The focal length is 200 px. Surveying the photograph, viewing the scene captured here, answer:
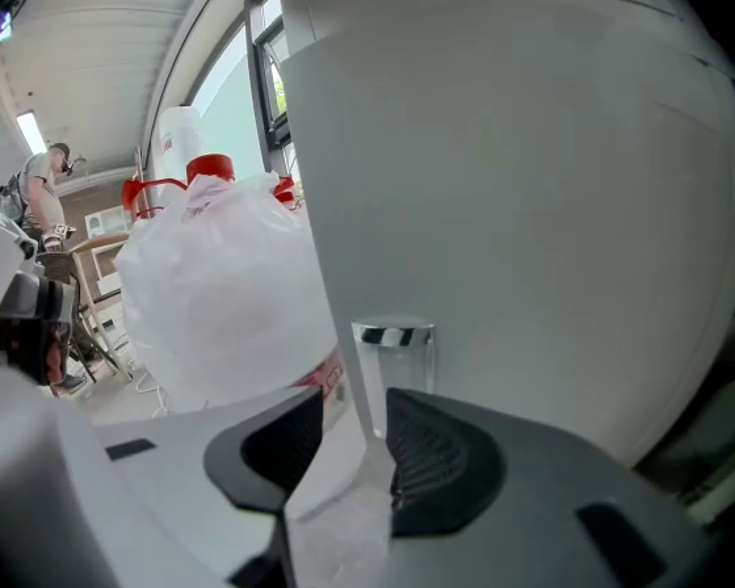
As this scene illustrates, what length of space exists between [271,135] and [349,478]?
5.163ft

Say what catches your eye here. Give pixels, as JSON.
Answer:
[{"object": "locker door", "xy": [534, 221]}]

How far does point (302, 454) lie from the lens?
0.261ft

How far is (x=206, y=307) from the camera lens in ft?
0.434

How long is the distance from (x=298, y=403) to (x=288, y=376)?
10.6 cm

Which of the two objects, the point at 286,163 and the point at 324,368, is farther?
the point at 286,163

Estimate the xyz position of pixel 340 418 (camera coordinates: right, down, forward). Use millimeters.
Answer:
(-35, 167, 241)

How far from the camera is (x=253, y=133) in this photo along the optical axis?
42.22 inches

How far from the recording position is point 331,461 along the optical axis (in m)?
0.232

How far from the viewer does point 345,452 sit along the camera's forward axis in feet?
0.811

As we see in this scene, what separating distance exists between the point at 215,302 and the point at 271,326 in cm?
5.1

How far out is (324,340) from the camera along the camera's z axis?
211 millimetres

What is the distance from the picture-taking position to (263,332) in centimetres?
16.0

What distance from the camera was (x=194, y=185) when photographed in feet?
0.364

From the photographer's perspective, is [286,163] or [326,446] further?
[286,163]

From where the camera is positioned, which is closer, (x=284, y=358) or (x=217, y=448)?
(x=217, y=448)

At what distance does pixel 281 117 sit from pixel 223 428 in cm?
142.2

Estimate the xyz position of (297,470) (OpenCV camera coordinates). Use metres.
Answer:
(-0.032, 0.084, 0.072)
